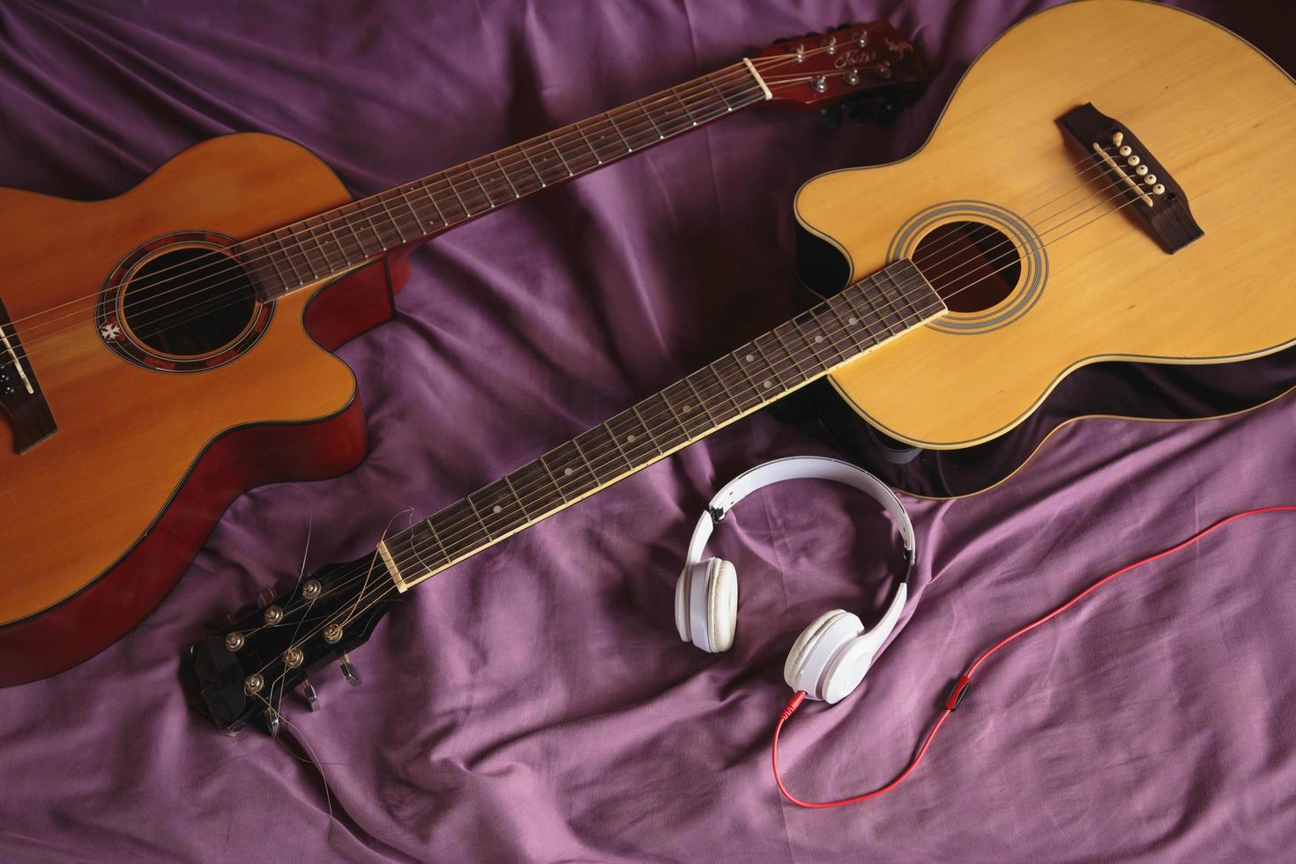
What's the real length of the guitar bridge at (1135, 176), longest dimension? Reply in plain English.
Answer: I'd put the guitar bridge at (1135, 176) at 14.3cm.
Is the white headphones's width under 10cm? Answer yes or no.
Answer: no
Planning a pinch grasp: is the guitar bridge at (1135, 176) narrower than the 9cm finger gap? Answer yes or no.
Answer: yes
Can you estimate how wide the headphone ear cup at (829, 657) actually is? Reply in plain English.
Answer: I'd put it at 7.0cm.
Looking at this photo, what's the depth of the headphone ear cup at (829, 657)? Reply in plain English.
Answer: Depth: 93.4cm.
Find the distance between the guitar bridge at (1135, 176) and the headphone headband at (796, 474). Reply in plain English.
Answer: ~36.5cm
